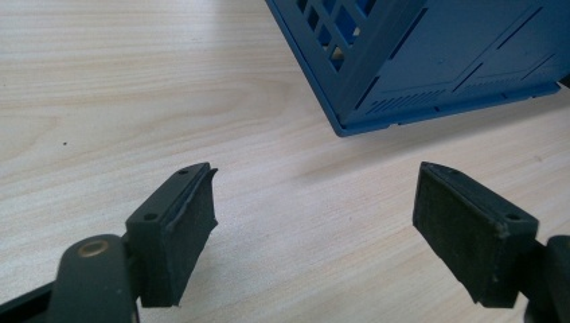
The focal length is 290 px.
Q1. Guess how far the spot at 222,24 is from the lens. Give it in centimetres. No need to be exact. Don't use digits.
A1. Twenty centimetres.

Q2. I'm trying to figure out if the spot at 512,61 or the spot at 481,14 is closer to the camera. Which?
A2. The spot at 481,14.

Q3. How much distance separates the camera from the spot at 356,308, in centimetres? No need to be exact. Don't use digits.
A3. Thirteen centimetres.

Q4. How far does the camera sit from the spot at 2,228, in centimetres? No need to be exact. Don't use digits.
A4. Eleven centimetres.

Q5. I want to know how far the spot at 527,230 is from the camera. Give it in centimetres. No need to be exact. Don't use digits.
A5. Six centimetres.

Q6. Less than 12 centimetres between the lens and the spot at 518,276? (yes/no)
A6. Yes.

